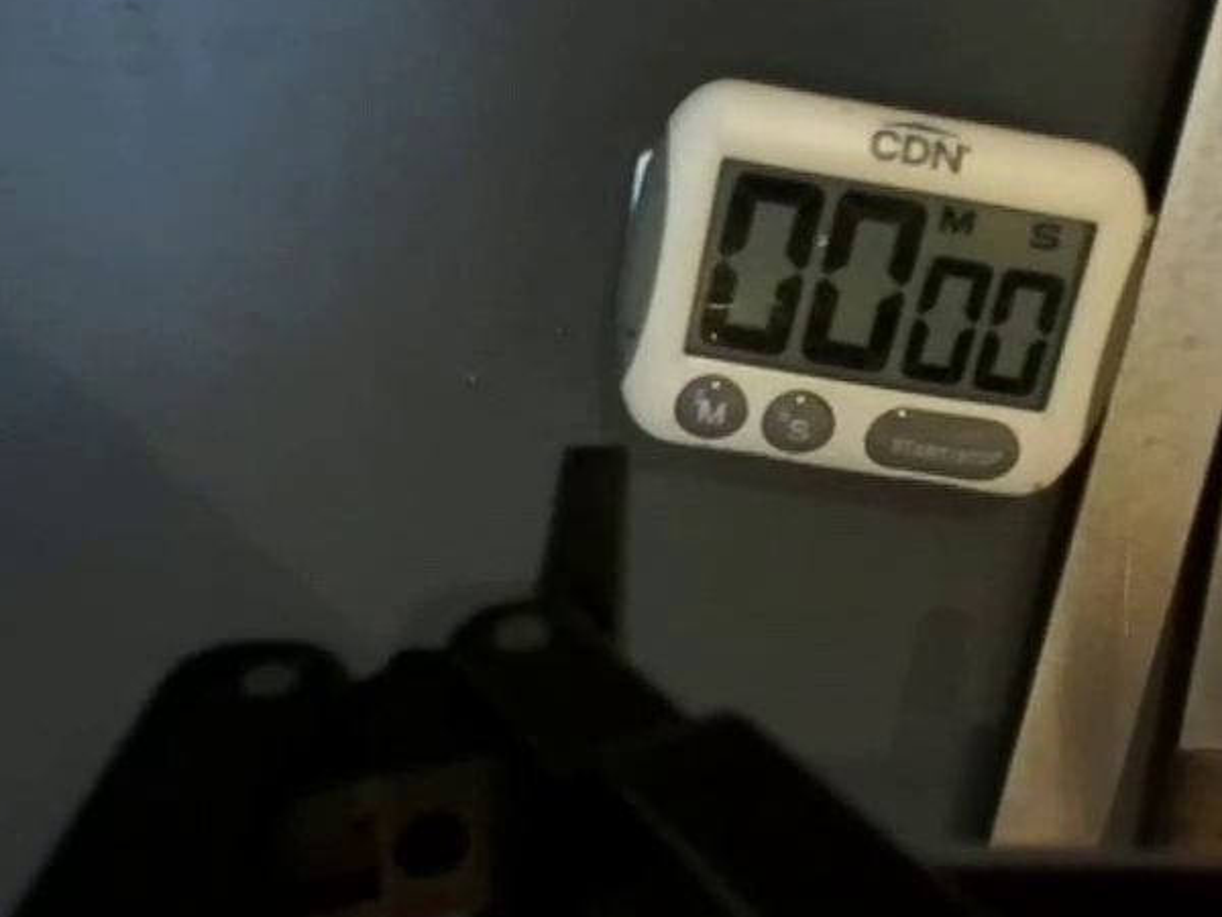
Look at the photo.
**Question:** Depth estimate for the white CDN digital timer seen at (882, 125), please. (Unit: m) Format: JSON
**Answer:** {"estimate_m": 0.237}

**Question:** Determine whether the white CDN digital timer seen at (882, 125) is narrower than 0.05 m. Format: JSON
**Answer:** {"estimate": false}

